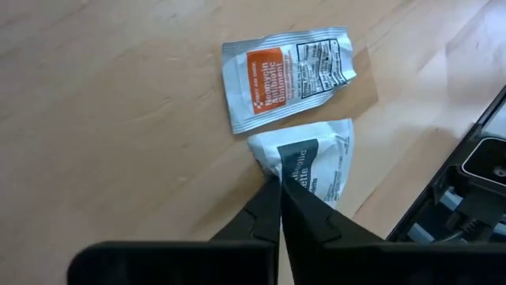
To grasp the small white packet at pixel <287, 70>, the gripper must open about 3.0 centimeters.
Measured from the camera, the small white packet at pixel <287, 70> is 9.5 centimeters away.
